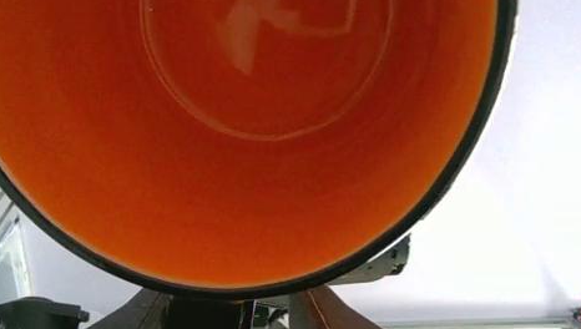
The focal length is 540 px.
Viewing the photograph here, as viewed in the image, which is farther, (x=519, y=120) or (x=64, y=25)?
(x=519, y=120)

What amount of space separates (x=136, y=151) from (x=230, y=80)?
4.1 cm

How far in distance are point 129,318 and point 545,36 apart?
774 mm

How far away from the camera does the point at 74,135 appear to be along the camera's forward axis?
110mm

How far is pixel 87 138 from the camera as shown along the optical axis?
0.371 feet

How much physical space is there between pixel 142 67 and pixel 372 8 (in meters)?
0.062

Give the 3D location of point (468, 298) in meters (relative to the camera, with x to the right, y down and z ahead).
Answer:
(0.302, 0.230, 0.928)

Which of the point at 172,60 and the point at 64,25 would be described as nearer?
the point at 64,25

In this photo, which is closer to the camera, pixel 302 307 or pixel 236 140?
pixel 302 307

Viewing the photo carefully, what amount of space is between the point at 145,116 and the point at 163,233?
42 mm

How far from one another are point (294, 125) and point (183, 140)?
31 mm

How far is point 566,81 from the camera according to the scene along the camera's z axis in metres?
0.779

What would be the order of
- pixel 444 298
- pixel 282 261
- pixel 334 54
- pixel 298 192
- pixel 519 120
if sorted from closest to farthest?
pixel 282 261 → pixel 298 192 → pixel 334 54 → pixel 519 120 → pixel 444 298

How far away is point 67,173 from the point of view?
0.102 metres

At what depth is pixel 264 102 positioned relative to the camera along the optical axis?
15.3 cm

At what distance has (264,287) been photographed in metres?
0.090

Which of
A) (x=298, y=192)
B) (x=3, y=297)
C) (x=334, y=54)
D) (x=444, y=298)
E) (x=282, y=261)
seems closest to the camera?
(x=282, y=261)

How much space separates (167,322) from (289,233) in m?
0.032

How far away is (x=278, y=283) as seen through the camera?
0.296ft

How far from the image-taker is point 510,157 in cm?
82.2

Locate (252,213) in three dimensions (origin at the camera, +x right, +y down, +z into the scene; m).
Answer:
(-0.009, 0.011, 0.117)

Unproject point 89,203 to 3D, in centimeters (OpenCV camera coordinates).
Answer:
(-3.9, 0.8, 10.0)

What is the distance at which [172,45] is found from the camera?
0.149 m
